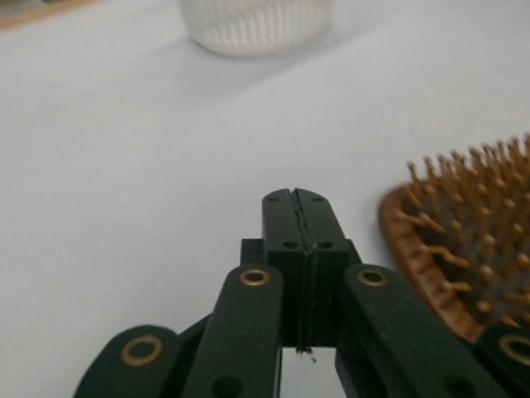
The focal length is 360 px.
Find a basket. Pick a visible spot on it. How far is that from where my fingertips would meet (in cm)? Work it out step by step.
Where the fingertips would meet: at (286, 223), depth ≈ 11.4 cm
Basket: at (257, 25), depth ≈ 25.7 cm
Ahead = object depth - fingertip depth = 25.7 - 11.4 = 14.3 cm
Right of the fingertips ≈ -0.8 cm
Down from the fingertips ≈ -13.2 cm
Total distance = √(ahead² + right² + down²) = √(14.3² + (-0.8)² + (-13.2)²) = 19.5 cm
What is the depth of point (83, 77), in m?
0.270
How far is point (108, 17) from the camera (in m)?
0.332
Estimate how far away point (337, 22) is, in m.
0.297
